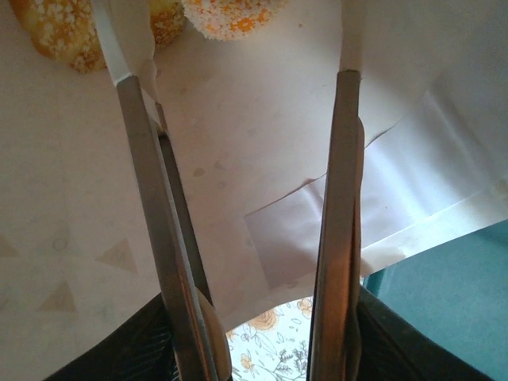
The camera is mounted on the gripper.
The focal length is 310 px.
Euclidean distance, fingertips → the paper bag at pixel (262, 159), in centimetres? Something like 13.4 cm.
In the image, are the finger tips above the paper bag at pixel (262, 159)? No.
